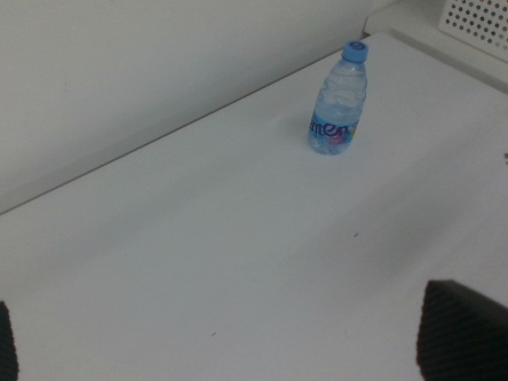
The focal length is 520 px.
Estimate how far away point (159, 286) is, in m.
0.588
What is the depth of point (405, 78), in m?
0.838
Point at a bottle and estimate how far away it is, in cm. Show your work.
Position in the image: (338, 100)
Endpoints: (326, 153), (356, 41)
Size in pixels = √((356 - 326)² + (153 - 41)²) = 116 px
Physical size ≈ 15.3 cm
Distance = focal length × physical size / size in pixels = 520 × 15.3 / 116 = 68.6 cm
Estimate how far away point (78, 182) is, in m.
0.690
